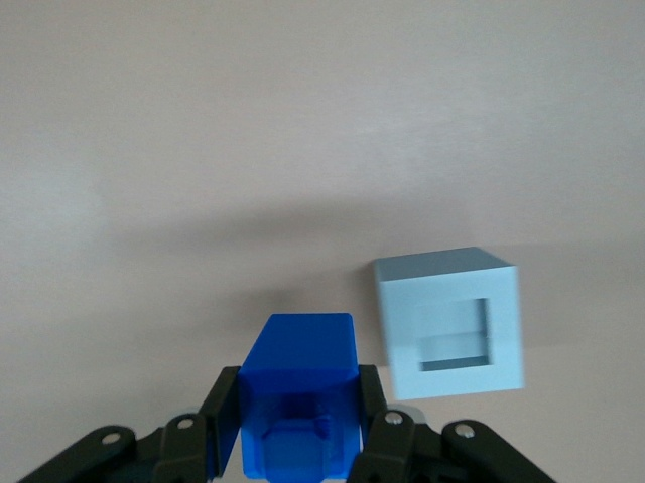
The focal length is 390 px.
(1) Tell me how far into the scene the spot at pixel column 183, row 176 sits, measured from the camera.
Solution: That's 0.341 m.
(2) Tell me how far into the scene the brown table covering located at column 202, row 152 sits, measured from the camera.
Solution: That's 0.337 m.
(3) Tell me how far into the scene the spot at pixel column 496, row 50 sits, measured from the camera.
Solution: That's 0.313 m.
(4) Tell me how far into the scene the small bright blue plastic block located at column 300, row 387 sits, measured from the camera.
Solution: That's 0.147 m.
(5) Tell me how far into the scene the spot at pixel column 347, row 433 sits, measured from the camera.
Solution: That's 0.147 m.
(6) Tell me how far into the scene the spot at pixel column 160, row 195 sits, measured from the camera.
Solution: That's 0.344 m.
